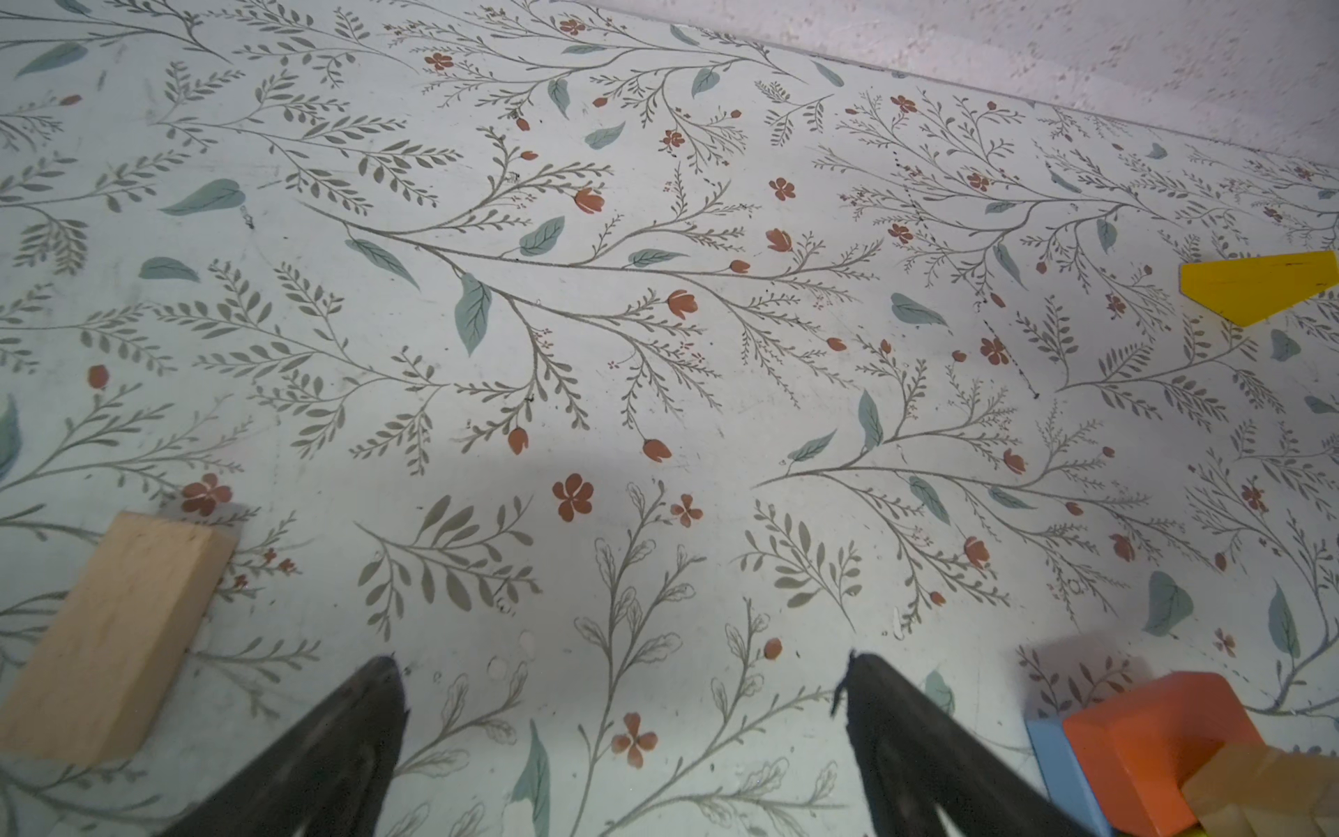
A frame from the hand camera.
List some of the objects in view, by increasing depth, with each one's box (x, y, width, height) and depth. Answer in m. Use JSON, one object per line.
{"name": "wooden block", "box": [0, 513, 236, 253], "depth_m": 0.128}
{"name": "orange block", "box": [1064, 672, 199, 165], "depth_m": 0.150}
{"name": "blue block", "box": [1025, 718, 89, 119], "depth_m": 0.163}

